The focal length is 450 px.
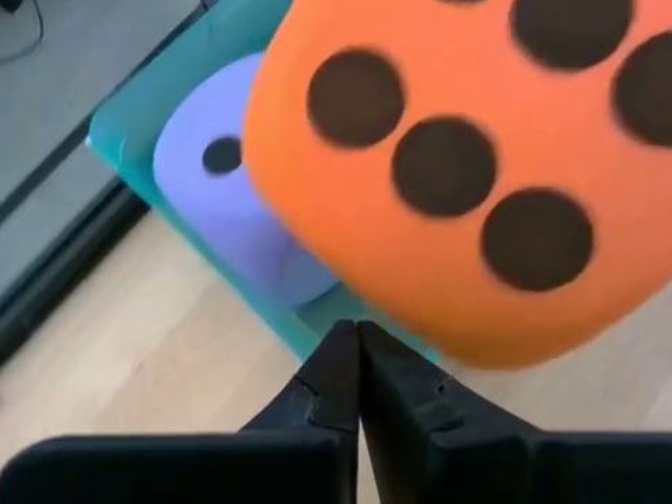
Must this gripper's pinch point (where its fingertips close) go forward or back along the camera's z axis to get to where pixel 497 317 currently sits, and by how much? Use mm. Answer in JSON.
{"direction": "back", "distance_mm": 21}

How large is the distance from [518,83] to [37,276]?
9.59 inches

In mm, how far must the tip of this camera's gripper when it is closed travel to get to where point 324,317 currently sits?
98

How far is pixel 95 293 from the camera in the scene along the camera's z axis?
0.791 feet

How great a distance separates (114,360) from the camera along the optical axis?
0.741 feet

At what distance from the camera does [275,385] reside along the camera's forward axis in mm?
208

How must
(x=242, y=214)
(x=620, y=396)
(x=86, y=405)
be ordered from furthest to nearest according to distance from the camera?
1. (x=86, y=405)
2. (x=620, y=396)
3. (x=242, y=214)

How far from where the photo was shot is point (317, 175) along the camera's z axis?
9.2 centimetres

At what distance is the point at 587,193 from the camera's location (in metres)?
0.08

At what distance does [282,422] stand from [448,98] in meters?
0.06

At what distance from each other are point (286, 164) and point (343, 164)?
0.039 feet

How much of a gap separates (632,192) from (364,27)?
57 millimetres

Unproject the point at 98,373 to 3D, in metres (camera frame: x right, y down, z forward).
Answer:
(-0.122, 0.062, 0.225)

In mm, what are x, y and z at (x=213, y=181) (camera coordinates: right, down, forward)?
(-43, -24, 155)

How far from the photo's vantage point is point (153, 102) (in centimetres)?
19.7

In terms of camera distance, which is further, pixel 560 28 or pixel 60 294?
pixel 60 294

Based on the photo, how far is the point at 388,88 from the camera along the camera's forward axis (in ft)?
0.29

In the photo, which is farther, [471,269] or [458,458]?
[471,269]

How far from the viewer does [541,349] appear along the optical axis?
3.54 inches

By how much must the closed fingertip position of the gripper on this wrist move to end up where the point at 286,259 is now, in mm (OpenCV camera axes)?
(-22, -18, 48)

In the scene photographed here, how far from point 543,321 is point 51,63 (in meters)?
1.86

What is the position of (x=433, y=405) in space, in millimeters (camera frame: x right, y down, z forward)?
(14, 22, 66)

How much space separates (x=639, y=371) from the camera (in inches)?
7.32

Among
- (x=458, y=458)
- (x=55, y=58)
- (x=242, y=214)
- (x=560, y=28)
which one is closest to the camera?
(x=458, y=458)

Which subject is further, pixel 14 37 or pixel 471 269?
pixel 14 37

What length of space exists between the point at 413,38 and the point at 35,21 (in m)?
2.04

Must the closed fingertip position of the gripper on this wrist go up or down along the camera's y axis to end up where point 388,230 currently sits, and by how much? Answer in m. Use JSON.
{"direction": "up", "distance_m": 0.025}
